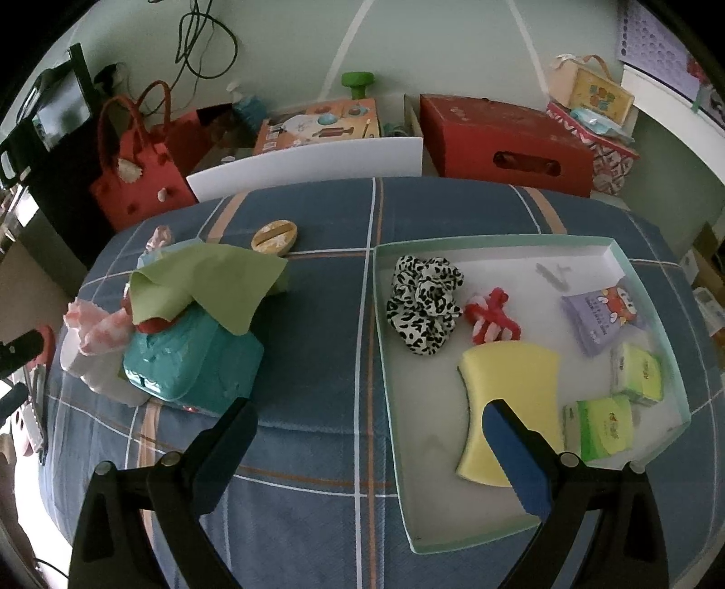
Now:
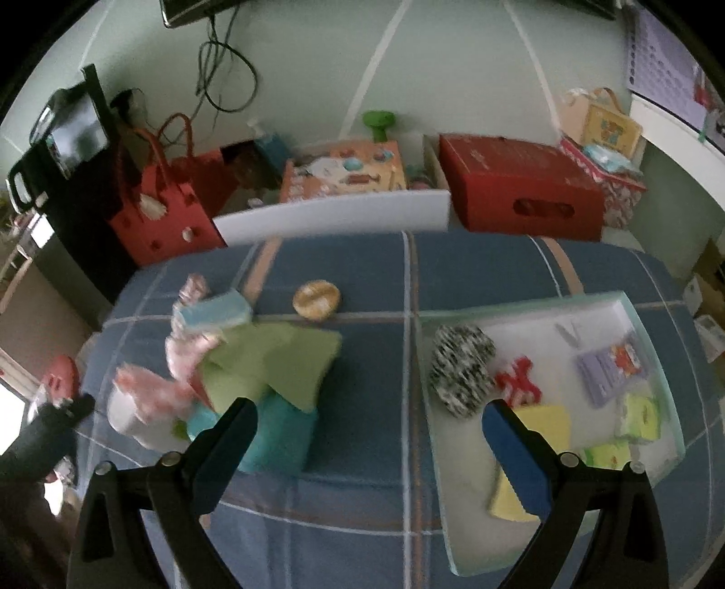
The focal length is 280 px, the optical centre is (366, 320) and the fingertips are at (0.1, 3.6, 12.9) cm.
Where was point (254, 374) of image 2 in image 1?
[179, 285]
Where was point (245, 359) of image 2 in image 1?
[174, 270]
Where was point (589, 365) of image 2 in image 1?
[578, 309]
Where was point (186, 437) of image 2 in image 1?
[125, 376]
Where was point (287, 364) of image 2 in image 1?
[219, 279]
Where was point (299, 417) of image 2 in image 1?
[231, 341]
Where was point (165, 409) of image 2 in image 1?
[104, 339]
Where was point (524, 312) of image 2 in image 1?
[499, 247]
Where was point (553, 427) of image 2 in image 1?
[537, 373]
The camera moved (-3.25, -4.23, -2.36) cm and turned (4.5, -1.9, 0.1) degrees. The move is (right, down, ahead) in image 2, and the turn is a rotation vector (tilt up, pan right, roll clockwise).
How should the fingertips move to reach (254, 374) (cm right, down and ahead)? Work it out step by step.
Match in image 1: (179, 285)
Lens distortion: too large to triangulate
Estimated depth ≈ 15.9 cm
Right of the camera ≈ -6.9 cm
Down from the camera ≈ 3.4 cm
Offset = (right, down, depth) − fingertips = (-6.9, 3.4, 15.9) − (0.1, 3.6, 12.9) = (-7.0, -0.2, 3.0) cm
If I closed now, would that point be between the fingertips? no
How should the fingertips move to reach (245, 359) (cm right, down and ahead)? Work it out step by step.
Match in image 1: (174, 270)
Lens distortion: too large to triangulate
Estimated depth ≈ 16.4 cm
Right of the camera ≈ -7.7 cm
Down from the camera ≈ 2.5 cm
Offset = (right, down, depth) − fingertips = (-7.7, 2.5, 16.4) − (0.1, 3.6, 12.9) = (-7.8, -1.1, 3.5) cm
If I closed now, would that point be between the fingertips? no
